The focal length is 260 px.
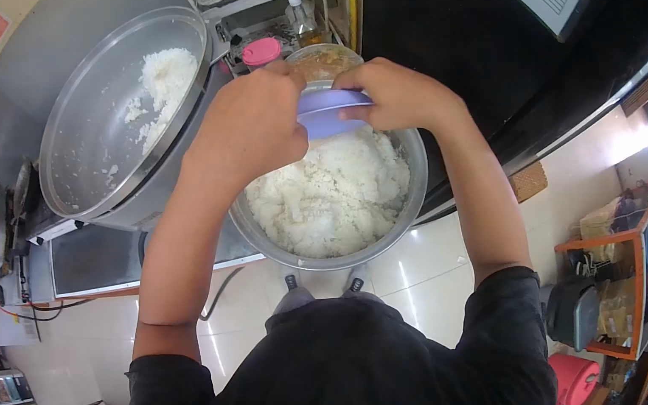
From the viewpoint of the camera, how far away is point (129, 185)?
0.289 meters

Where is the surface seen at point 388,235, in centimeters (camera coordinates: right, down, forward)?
(10.0, 5.2, 39.6)

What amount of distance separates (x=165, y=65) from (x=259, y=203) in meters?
0.434

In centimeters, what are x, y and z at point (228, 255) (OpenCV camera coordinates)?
(-24.9, 14.2, 64.4)

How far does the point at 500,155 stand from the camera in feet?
3.139

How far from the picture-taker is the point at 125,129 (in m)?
0.553

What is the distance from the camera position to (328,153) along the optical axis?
0.440 meters

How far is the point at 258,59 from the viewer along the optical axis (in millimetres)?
602

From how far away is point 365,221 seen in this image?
475 mm

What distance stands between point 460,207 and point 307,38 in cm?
65.0

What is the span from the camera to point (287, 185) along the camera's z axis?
0.470 meters

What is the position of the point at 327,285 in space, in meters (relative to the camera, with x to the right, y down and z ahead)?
(0.024, 0.479, 1.458)

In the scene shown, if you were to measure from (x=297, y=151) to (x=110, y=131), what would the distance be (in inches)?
26.72

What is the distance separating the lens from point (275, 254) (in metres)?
0.392

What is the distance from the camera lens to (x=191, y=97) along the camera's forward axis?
31.3 centimetres

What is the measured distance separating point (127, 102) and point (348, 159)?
64.7 centimetres
